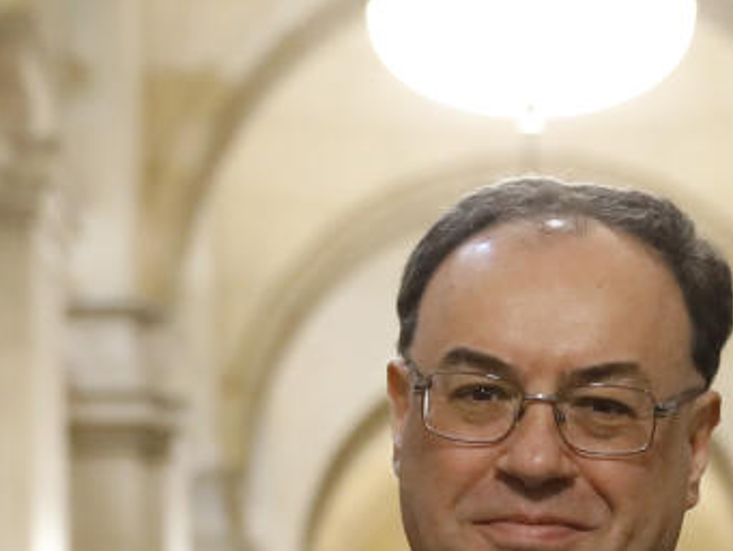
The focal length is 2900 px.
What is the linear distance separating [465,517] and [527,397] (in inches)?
4.5

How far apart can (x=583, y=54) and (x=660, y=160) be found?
1071 centimetres

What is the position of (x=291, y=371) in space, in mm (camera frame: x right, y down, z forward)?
(-670, 853, 25936)

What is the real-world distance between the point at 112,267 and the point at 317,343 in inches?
430

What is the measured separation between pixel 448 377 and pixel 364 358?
2357cm

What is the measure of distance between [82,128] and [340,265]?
6.43 m

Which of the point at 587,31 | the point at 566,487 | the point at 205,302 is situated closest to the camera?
the point at 566,487

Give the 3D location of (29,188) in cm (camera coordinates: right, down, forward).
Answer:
(-123, -32, 1067)

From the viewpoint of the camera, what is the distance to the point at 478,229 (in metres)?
2.49

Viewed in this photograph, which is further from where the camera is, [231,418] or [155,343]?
[231,418]

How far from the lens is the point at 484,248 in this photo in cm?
247

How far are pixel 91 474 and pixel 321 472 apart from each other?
36.3 feet

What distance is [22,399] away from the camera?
10464mm

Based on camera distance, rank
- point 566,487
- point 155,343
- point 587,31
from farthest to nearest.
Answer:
point 155,343 → point 587,31 → point 566,487

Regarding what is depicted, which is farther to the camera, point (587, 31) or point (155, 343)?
point (155, 343)

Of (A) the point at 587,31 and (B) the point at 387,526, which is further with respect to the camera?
(B) the point at 387,526

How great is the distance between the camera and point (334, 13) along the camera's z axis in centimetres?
1602

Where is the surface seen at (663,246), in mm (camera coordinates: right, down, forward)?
(255, -25, 2495)

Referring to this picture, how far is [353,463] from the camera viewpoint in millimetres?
27764

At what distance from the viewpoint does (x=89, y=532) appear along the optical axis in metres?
15.1

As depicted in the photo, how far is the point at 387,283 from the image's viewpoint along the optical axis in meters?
26.4

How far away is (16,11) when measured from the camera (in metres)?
10.3

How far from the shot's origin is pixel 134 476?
1507 centimetres
